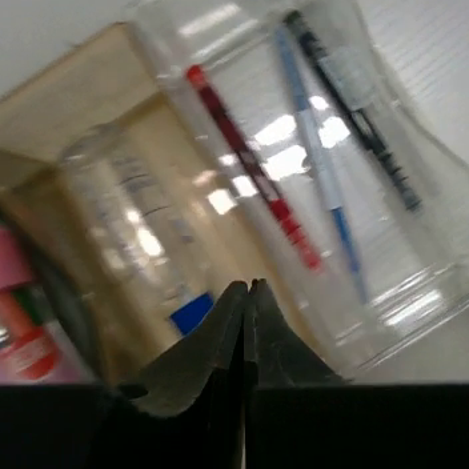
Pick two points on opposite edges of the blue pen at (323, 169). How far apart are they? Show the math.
True span ~ 14.1 cm
Endpoints: (276, 29), (367, 300)
Span in pixels = sqrt((367 - 276)**2 + (300 - 29)**2) = 286 px
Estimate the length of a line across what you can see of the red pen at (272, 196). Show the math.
True span ~ 11.7 cm
Endpoints: (190, 68), (318, 268)
Span in pixels = sqrt((318 - 190)**2 + (268 - 68)**2) = 237 px
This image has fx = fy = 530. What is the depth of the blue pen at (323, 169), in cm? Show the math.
Distance = focal length * true span / span in pixels = 530 * 14.1 / 286 = 26.1 cm
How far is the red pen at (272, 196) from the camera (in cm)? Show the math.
Distance = focal length * true span / span in pixels = 530 * 11.7 / 237 = 26.2 cm
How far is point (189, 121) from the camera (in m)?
0.27
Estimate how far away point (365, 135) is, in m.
0.25
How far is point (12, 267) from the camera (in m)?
0.24
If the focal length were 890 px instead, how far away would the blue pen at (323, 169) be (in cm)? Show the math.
Distance = focal length * true span / span in pixels = 890 * 14.1 / 286 = 43.9 cm
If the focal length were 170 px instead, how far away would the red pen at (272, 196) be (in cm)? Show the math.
Distance = focal length * true span / span in pixels = 170 * 11.7 / 237 = 8.4 cm
